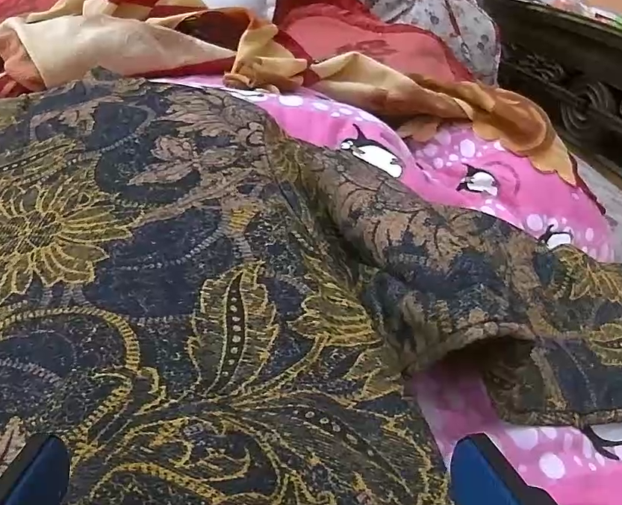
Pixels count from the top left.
I need to know which is nearer the camera, pixel [478, 460] or pixel [81, 190].
pixel [478, 460]
I need to know which is nearer the camera, pixel [57, 424] or pixel [41, 341].
pixel [57, 424]
I need to know which is nearer the camera, pixel [302, 236] or pixel [507, 481].
pixel [507, 481]
Quick check: how far is pixel [507, 481] from pixel [57, 424]? Use millimetres. Leave out the unit.
133
What's the camera depth reading for pixel [570, 104]? Use millimetres. Leave out the unit.
958
